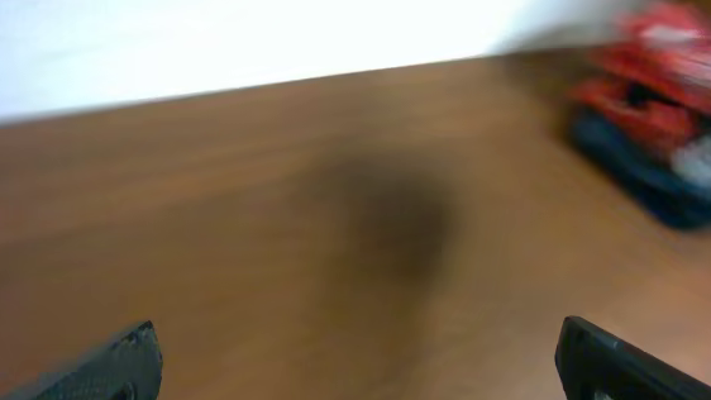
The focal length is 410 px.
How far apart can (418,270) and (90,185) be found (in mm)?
325

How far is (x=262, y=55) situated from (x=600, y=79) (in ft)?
1.70

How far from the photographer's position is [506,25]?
65.5 cm

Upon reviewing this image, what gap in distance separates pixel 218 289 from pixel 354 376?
13.7 centimetres

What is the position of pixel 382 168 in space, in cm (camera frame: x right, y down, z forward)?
(3.2, -3.6, 48.3)

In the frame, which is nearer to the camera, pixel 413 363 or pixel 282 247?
pixel 413 363

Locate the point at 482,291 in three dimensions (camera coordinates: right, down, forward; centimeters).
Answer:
(12.8, 9.3, 41.3)

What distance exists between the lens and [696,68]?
0.51 metres

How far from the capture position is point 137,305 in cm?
33.4

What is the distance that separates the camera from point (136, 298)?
33.7cm

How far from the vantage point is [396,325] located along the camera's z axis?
372 millimetres

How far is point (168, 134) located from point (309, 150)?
152 mm

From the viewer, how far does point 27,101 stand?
407 mm

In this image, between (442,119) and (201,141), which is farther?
(442,119)

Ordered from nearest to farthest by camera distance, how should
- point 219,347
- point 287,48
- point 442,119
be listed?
point 219,347 < point 287,48 < point 442,119

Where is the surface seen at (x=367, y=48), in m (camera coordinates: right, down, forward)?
(0.017, -0.206, 0.558)

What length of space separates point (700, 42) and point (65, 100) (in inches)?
30.64

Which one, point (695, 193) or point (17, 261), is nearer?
point (17, 261)

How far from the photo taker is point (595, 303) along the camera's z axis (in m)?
0.43

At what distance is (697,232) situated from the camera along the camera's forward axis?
543 millimetres

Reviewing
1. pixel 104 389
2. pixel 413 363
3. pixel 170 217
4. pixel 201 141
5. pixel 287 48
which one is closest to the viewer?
pixel 104 389

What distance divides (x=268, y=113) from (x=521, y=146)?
0.35 meters

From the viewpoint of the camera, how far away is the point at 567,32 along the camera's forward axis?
2.449 feet
